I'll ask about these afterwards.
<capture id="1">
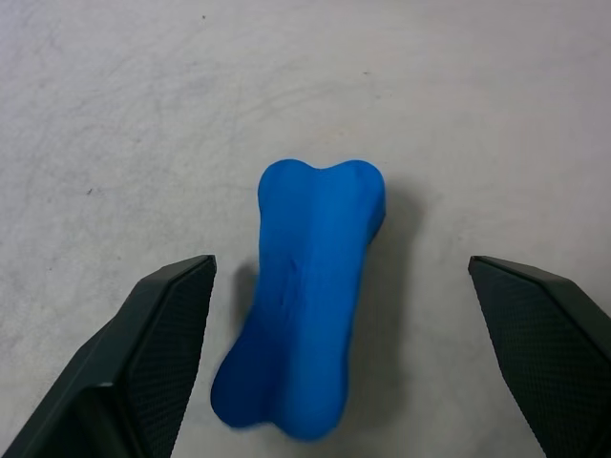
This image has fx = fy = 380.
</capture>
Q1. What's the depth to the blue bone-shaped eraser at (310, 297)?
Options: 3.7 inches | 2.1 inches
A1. 3.7 inches

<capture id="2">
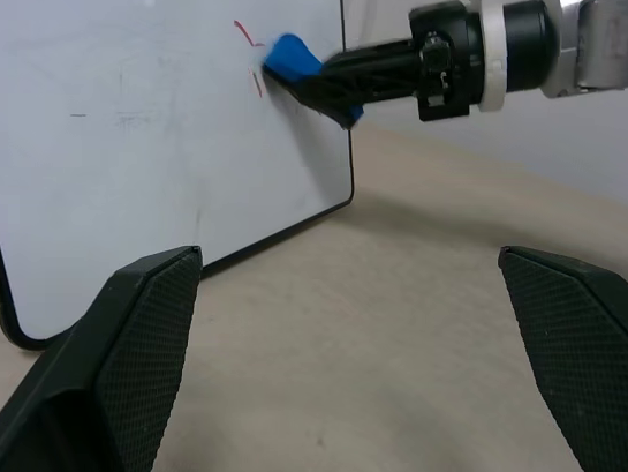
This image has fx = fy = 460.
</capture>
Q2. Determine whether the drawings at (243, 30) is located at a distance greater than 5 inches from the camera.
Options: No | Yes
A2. Yes

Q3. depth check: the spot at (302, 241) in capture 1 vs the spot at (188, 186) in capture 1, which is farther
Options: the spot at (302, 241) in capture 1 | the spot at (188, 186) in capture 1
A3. the spot at (188, 186) in capture 1

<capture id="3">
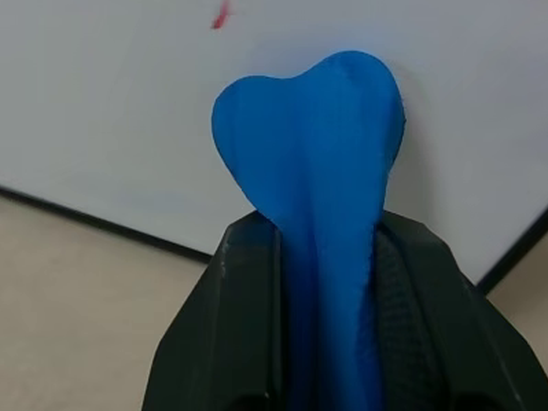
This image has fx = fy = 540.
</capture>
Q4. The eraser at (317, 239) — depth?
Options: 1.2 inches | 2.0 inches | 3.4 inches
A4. 3.4 inches

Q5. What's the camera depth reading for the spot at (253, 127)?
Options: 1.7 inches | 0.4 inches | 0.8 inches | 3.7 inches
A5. 3.7 inches

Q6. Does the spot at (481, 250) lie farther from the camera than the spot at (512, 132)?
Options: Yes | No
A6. Yes

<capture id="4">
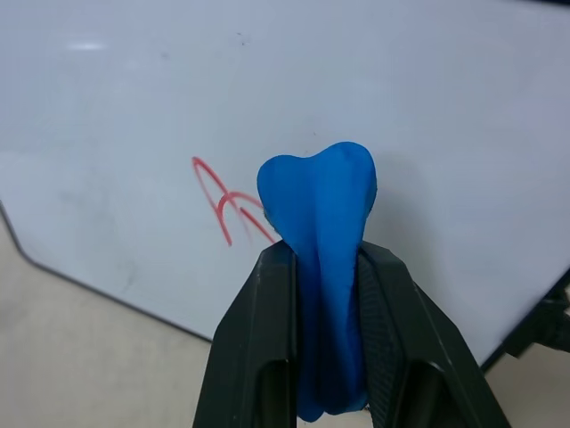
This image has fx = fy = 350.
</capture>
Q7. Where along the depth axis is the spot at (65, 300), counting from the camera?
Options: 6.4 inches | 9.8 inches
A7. 9.8 inches

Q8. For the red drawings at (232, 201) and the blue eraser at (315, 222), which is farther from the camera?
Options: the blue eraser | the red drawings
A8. the red drawings

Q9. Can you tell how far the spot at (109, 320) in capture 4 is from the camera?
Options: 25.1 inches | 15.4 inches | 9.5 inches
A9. 9.5 inches

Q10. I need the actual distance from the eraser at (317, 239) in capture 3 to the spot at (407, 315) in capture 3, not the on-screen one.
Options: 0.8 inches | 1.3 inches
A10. 0.8 inches

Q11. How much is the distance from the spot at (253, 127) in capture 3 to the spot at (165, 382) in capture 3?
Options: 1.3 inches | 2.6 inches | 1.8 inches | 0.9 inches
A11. 1.8 inches

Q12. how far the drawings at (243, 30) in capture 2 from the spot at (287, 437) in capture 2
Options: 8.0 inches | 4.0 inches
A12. 8.0 inches

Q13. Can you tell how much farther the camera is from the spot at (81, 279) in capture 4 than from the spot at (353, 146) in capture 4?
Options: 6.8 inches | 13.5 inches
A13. 6.8 inches

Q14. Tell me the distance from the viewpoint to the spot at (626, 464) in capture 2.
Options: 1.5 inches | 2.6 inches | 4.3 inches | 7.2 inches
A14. 2.6 inches

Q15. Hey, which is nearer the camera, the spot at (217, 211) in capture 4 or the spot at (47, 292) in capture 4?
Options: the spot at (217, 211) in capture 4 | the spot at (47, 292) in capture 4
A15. the spot at (217, 211) in capture 4

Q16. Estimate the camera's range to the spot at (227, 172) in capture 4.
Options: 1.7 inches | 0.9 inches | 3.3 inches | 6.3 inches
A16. 6.3 inches

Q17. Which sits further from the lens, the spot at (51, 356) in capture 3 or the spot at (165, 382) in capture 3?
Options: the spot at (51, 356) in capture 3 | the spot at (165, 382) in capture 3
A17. the spot at (51, 356) in capture 3

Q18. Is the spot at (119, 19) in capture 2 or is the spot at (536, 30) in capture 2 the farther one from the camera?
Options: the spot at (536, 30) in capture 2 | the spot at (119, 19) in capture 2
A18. the spot at (536, 30) in capture 2

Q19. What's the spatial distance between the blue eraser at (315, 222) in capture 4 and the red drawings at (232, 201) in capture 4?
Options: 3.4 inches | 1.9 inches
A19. 3.4 inches

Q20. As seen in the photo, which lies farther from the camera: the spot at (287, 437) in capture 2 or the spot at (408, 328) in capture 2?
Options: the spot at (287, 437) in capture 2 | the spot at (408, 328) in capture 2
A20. the spot at (408, 328) in capture 2

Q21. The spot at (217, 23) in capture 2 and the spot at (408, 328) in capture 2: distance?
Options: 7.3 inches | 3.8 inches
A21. 7.3 inches

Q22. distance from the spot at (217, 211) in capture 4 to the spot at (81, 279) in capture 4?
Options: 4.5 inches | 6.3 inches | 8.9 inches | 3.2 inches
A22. 6.3 inches

